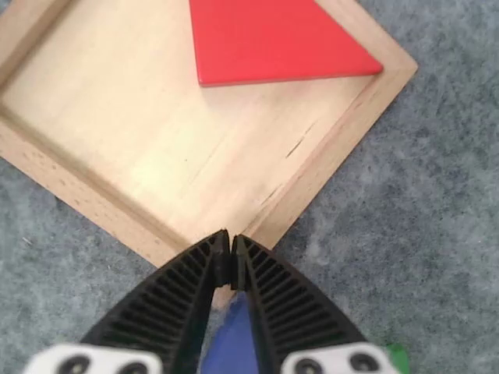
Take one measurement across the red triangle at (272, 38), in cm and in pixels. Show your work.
Physical size ≈ 5.6 cm
Endpoints: (193, 44), (348, 34)
Size in pixels = √((348 - 193)² + (44 - 34)²) = 155 px
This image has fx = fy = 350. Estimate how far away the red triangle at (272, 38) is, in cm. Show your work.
Depth = focal length × physical size / size in pixels = 350 × 5.6 / 155 = 12.6 cm
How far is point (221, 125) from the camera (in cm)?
13.6
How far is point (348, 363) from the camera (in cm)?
7.4
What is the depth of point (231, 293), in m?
0.143
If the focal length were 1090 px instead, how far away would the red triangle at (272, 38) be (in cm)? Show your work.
Depth = focal length × physical size / size in pixels = 1090 × 5.6 / 155 = 39.4 cm
